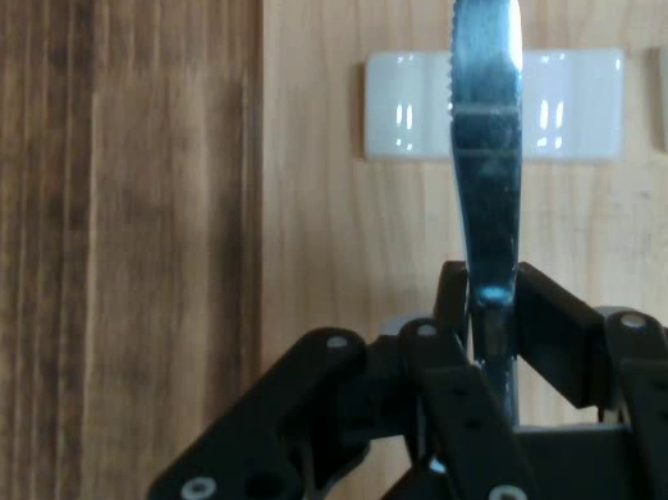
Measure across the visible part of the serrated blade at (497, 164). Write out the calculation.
Physical size ≈ 1.3 cm
Endpoints: (454, 164), (521, 164)
Apparent size = 521 − 454 = 67 px
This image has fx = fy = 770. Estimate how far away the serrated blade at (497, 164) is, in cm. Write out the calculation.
Distance from the camera = focal length × physical size / apparent size = 770 × 1.3 / 67 = 14.9 cm
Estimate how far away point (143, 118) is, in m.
0.236
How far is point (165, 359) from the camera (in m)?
0.226
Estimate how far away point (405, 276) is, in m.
0.325
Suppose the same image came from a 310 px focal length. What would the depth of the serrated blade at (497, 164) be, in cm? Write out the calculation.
Distance from the camera = focal length × physical size / apparent size = 310 × 1.3 / 67 = 6.0 cm
